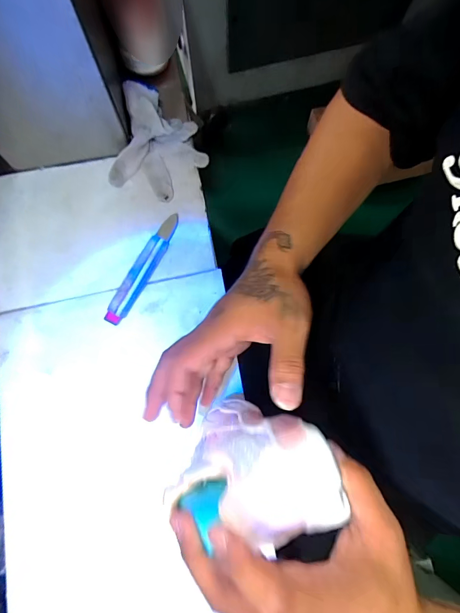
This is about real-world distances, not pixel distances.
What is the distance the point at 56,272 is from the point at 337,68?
1.231 metres

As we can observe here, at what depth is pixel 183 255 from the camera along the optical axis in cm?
48.0

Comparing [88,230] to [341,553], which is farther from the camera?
[88,230]

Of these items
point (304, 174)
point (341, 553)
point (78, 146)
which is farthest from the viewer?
point (78, 146)

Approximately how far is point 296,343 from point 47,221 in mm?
397

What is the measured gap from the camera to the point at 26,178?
0.498 metres

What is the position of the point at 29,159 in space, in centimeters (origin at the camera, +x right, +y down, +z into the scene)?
(-27.5, -20.1, 49.1)

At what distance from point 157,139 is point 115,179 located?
3.48 inches

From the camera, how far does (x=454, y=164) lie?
23.3 centimetres

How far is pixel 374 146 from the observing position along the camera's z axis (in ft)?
1.084

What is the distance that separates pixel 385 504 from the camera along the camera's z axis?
0.784ft

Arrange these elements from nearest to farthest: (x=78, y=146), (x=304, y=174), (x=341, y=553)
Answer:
(x=341, y=553)
(x=304, y=174)
(x=78, y=146)

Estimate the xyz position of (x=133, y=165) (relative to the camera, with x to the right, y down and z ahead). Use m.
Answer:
(-0.134, -0.196, 0.496)

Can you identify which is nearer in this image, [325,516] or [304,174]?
[325,516]

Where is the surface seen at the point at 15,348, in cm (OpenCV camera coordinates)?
(-27.1, 5.3, 45.2)

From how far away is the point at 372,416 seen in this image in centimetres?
33.7

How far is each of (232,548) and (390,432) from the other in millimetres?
185

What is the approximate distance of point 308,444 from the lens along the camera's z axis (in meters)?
0.250

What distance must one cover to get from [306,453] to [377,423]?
0.384ft

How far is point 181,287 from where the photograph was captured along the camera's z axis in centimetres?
47.1

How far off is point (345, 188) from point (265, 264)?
0.114 meters

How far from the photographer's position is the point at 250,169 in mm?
1344

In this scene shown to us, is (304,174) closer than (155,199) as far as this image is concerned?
Yes
